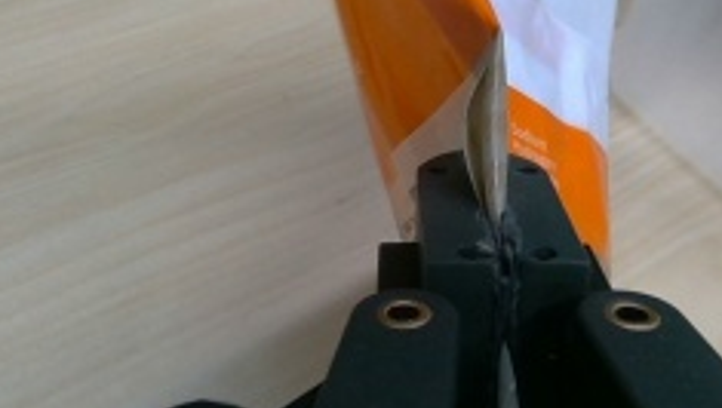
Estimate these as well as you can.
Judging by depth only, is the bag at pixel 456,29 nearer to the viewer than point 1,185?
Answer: Yes.
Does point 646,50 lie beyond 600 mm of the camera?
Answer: No.
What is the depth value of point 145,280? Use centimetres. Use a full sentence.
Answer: Point 145,280 appears at a camera distance of 20.9 cm.
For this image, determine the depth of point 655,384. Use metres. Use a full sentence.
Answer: The camera is separated from point 655,384 by 0.060 m.
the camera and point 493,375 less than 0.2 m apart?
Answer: Yes.
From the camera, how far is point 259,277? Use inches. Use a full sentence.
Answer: Along the camera's viewing axis, point 259,277 is 8.5 in out.
